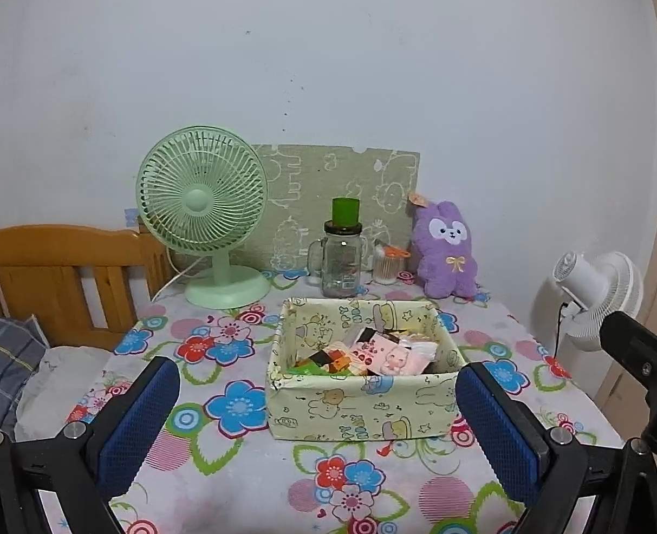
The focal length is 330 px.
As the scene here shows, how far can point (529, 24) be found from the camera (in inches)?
22.60

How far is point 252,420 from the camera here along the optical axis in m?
0.345

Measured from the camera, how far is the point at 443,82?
636 millimetres

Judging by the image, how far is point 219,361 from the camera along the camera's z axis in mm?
440

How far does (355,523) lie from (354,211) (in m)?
0.497

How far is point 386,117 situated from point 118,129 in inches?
23.86

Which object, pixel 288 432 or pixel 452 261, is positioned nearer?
pixel 288 432

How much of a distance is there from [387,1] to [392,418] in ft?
2.552

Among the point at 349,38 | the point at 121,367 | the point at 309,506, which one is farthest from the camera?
the point at 349,38

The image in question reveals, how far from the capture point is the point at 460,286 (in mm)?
649

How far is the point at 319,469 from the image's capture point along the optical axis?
0.289 m

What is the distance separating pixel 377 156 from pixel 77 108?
0.732 metres

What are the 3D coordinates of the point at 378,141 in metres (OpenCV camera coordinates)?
(0.109, -0.272, 0.681)

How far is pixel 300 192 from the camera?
70.9 cm

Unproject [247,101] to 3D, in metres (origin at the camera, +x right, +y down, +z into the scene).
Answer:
(-0.168, -0.347, 0.623)

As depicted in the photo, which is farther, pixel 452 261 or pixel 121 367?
pixel 452 261

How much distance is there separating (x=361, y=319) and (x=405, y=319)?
59 mm

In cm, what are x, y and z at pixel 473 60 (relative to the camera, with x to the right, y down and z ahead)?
(34.4, -47.9, 61.7)

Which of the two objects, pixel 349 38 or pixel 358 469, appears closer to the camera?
pixel 358 469

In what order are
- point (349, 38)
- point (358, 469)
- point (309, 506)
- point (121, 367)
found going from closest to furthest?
point (309, 506) → point (358, 469) → point (121, 367) → point (349, 38)

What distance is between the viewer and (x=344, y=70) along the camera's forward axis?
2.021 feet

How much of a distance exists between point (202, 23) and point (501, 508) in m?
0.930

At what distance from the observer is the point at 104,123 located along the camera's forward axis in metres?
0.591
